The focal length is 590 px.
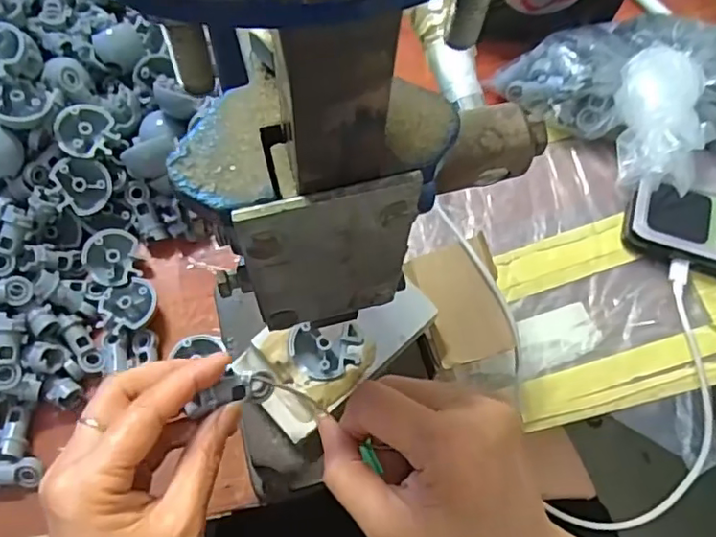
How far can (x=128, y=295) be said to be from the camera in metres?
0.37

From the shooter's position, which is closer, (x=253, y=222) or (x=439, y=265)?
(x=253, y=222)

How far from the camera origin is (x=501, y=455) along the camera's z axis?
0.764ft

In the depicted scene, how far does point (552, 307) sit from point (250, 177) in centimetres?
29.3

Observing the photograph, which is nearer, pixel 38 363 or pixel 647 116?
pixel 38 363

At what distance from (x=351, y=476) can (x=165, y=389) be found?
0.09 meters

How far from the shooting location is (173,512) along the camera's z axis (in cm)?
23.5

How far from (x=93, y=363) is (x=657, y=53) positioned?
0.41 m

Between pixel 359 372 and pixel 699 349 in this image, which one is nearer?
pixel 359 372

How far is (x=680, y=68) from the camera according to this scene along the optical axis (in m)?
0.39

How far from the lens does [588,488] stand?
452 millimetres

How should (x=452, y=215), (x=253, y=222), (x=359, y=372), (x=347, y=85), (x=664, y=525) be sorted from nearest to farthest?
(x=347, y=85) < (x=253, y=222) < (x=359, y=372) < (x=452, y=215) < (x=664, y=525)

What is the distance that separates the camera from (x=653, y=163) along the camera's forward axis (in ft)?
1.23

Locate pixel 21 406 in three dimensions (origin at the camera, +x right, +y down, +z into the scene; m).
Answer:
(-0.205, 0.084, 0.346)

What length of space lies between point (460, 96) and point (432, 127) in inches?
2.62

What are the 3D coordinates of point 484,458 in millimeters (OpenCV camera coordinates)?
(48, 73, 228)

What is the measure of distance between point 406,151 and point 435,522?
0.475 feet

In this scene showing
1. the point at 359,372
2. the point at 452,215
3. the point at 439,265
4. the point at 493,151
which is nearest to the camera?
the point at 493,151

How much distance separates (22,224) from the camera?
35.6 centimetres

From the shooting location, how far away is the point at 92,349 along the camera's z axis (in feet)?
1.19

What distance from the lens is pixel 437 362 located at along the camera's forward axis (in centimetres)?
34.8

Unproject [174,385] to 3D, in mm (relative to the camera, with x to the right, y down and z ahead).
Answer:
(-78, 50, 246)

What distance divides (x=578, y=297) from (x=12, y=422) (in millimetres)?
365
